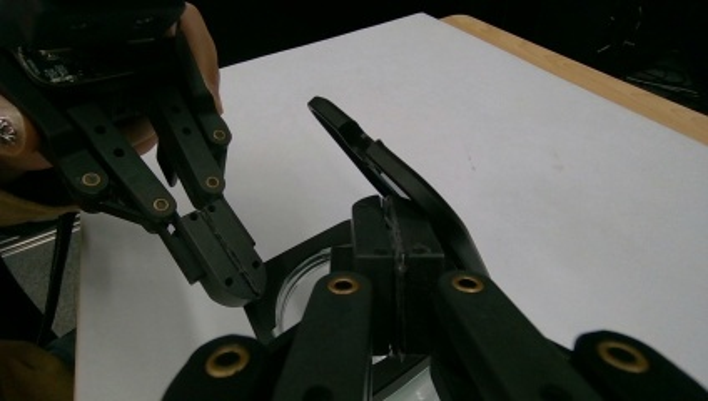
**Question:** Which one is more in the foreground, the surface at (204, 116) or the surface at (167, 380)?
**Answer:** The surface at (204, 116)

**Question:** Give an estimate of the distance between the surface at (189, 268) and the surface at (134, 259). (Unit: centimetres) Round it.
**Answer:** About 17 cm

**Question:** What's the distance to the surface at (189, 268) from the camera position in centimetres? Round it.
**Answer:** About 14 cm

